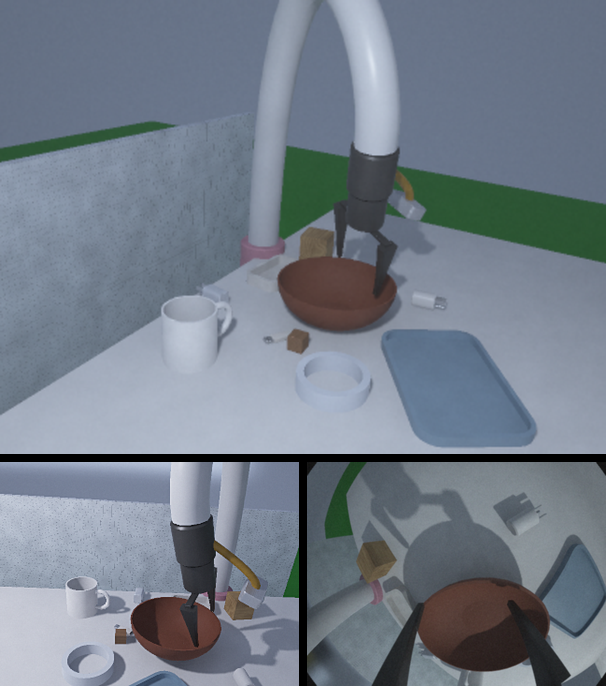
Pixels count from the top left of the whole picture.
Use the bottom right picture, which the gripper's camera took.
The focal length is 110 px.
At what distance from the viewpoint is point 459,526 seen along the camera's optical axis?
148mm

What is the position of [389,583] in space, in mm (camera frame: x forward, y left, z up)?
(215, 149, -21)

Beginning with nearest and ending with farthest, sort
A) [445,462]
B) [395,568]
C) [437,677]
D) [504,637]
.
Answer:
[445,462] < [504,637] < [395,568] < [437,677]

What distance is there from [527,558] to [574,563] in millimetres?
101

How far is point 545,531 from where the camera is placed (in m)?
0.117

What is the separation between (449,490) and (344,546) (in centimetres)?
62.9

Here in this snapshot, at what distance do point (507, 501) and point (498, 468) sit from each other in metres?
0.060

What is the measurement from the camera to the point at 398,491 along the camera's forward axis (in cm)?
14.9

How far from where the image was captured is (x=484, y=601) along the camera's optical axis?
168mm

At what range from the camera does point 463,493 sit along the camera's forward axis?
5.15 inches

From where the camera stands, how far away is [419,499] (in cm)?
14.7

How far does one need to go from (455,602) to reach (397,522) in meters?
0.173

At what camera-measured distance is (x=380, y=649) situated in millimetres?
347

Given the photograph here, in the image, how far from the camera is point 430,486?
13.6 centimetres

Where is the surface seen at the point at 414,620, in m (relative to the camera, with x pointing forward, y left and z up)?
(0.093, 0.039, -0.044)

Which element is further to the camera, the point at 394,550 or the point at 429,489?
the point at 394,550
